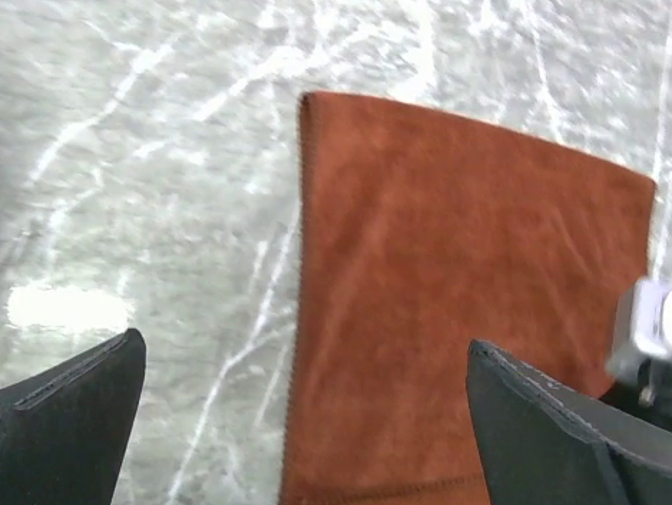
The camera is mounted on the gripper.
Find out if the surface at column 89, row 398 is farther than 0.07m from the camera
Yes.
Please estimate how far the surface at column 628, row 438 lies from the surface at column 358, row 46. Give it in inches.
About 14.4in.
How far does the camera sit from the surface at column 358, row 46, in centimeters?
About 40.3cm.
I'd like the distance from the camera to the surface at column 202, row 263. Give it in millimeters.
About 324mm.
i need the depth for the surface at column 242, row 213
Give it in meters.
About 0.341m.
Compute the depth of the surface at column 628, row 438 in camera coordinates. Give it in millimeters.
About 83mm.
